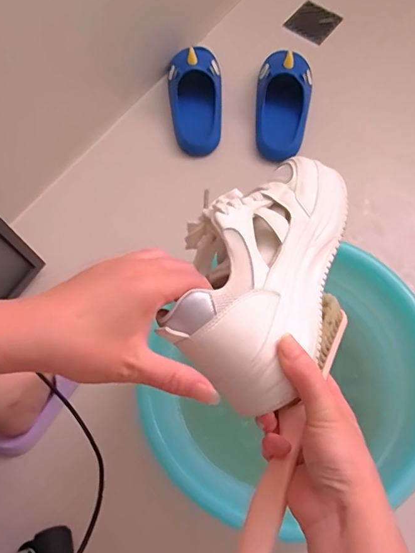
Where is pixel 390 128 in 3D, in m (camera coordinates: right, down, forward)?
(0.354, -0.286, 0.873)

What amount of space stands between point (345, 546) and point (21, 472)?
1.795 ft

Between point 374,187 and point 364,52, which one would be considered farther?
point 364,52

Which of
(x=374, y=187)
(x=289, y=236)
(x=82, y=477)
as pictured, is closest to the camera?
(x=289, y=236)

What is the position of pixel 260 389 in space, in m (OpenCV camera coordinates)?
(0.036, 0.077, 0.306)

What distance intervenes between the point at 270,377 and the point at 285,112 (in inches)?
25.81

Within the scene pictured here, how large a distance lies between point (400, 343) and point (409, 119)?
20.26 inches

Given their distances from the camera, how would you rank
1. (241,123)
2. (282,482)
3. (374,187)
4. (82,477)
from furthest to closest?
1. (241,123)
2. (374,187)
3. (82,477)
4. (282,482)

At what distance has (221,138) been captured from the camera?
2.893ft

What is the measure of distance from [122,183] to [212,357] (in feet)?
2.092

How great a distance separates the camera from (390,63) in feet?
3.087

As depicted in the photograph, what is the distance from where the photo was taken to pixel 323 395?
0.288 m

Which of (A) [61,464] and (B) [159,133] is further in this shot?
(B) [159,133]

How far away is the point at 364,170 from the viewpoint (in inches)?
32.43

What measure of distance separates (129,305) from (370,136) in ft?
2.473

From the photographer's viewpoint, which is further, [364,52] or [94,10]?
[364,52]

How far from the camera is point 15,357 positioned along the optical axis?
0.247 m

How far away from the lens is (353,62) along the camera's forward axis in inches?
37.27

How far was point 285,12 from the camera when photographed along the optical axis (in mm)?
995

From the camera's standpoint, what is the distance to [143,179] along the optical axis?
2.871 ft

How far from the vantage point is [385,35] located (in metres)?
0.972

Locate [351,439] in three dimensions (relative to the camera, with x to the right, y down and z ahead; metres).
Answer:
(0.091, 0.103, 0.281)

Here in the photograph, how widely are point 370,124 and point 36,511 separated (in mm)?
875
